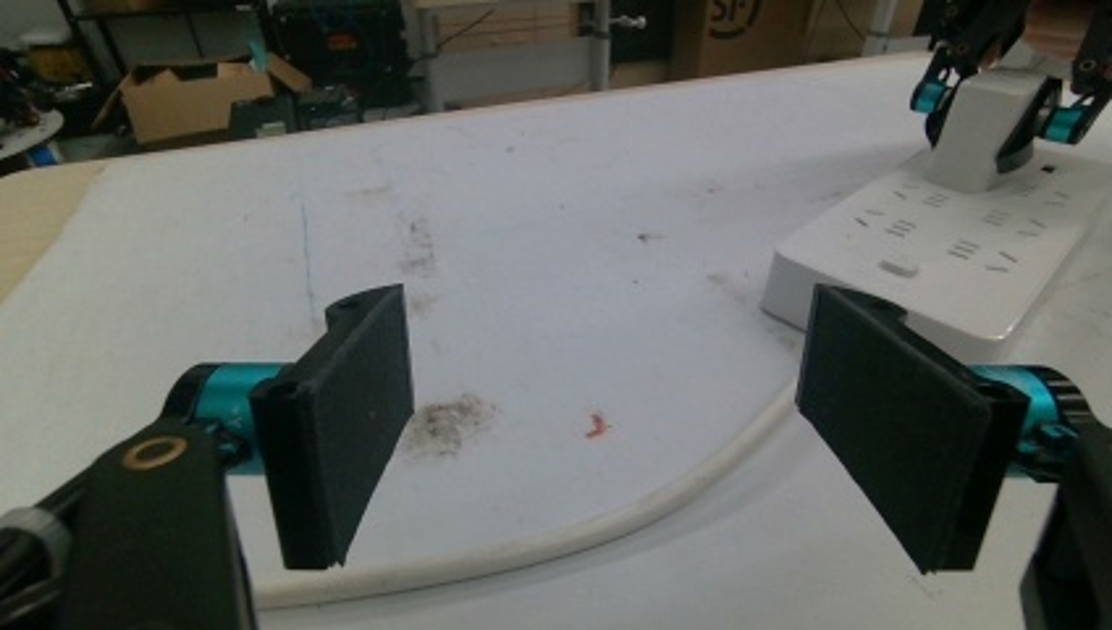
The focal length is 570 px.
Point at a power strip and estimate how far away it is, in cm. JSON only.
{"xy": [958, 255], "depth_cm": 23.0}
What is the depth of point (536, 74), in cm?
193.1
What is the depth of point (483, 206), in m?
0.340
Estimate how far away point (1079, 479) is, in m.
0.061
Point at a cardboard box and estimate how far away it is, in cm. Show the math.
Location: (738, 35)
Endpoints: (675, 39), (806, 39)
Span in pixels = 806 − 675 = 131 px
Real span ≈ 59.0 cm
Depth = focal length × real span ÷ span in pixels = 570 × 59.0 ÷ 131 = 256.7 cm
